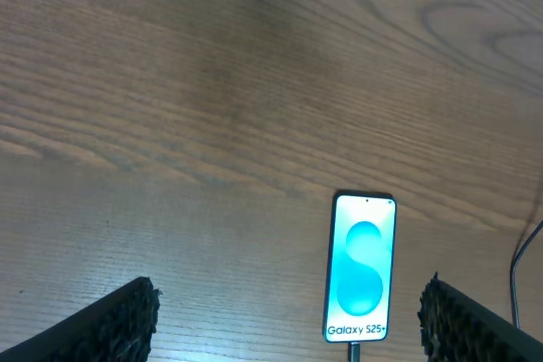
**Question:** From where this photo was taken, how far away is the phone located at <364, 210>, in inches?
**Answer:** Roughly 14.0 inches.

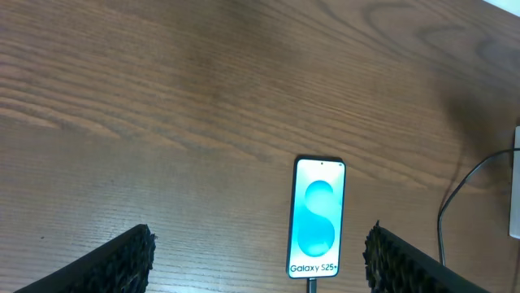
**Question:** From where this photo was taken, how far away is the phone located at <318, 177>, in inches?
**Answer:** Roughly 14.0 inches.

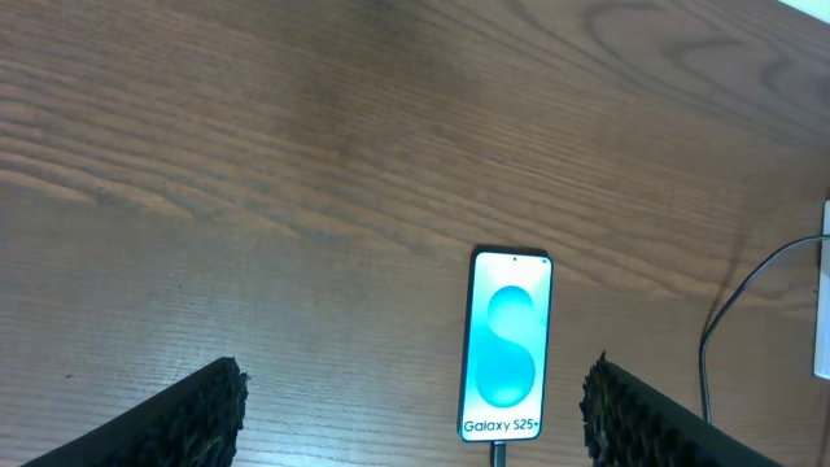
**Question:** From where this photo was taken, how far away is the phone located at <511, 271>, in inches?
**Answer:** Roughly 14.0 inches.

